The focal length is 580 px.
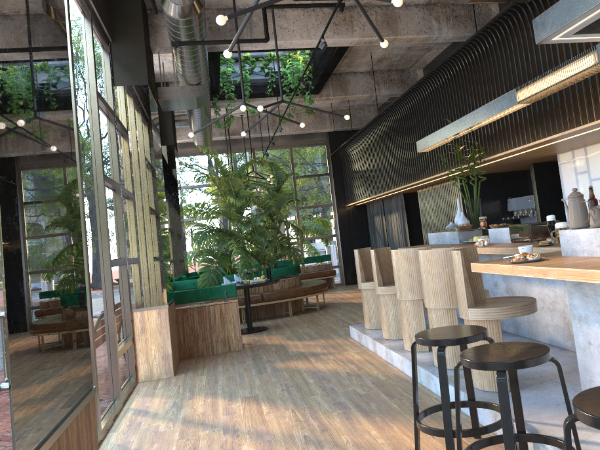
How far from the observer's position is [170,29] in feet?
19.5

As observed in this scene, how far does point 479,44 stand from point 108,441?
568cm

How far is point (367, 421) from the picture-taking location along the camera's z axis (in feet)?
13.7

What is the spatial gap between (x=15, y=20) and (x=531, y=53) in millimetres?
5189

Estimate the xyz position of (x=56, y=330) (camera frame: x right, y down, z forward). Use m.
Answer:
(-0.89, 0.38, 2.26)

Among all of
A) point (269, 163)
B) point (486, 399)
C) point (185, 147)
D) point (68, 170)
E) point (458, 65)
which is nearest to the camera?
point (68, 170)

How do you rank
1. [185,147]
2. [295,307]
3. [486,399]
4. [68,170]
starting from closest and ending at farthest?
1. [68,170]
2. [486,399]
3. [295,307]
4. [185,147]

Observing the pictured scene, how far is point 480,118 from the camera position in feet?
19.2

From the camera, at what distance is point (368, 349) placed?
6.64m

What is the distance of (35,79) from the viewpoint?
2229 millimetres

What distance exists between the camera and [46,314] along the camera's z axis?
215 centimetres

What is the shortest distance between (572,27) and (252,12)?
74.9 inches

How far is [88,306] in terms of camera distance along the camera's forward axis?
464cm

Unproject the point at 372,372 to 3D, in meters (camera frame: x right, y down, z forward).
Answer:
(0.70, 1.39, 5.59)

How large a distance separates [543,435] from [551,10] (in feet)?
7.42

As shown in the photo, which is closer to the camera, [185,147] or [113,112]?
[113,112]

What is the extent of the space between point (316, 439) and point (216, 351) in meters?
3.91

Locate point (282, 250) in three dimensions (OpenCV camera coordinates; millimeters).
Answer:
(-354, 526, 12155)

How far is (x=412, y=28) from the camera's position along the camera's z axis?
7962 mm

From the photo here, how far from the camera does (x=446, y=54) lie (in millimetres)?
10173

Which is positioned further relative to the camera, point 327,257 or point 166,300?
point 327,257

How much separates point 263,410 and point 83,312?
2.48 m
